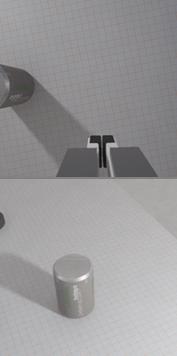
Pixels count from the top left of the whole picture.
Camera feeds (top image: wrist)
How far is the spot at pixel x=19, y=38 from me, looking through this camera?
~37.6 centimeters

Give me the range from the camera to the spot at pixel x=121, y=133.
~36.5 centimeters

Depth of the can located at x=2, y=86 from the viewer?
~26.6 centimeters

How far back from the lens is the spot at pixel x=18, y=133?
~37.8 centimeters

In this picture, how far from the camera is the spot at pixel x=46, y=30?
~37.3 centimeters

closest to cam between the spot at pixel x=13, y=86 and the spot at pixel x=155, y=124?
The spot at pixel x=13, y=86

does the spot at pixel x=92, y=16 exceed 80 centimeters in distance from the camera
Nope

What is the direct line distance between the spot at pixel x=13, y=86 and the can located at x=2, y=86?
~1.7 centimeters

